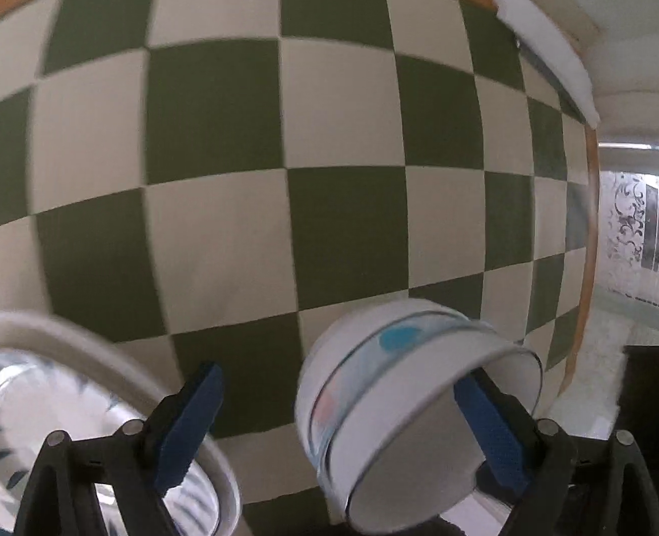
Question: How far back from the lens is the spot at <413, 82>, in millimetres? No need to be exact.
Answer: 166 mm

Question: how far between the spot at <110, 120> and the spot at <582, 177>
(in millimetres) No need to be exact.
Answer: 430 mm

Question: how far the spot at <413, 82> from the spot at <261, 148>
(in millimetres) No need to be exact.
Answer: 106 mm

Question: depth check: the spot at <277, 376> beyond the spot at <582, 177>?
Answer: Nope

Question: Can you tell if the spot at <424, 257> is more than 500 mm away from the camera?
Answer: Nope

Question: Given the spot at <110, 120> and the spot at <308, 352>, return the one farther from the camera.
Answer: The spot at <308, 352>

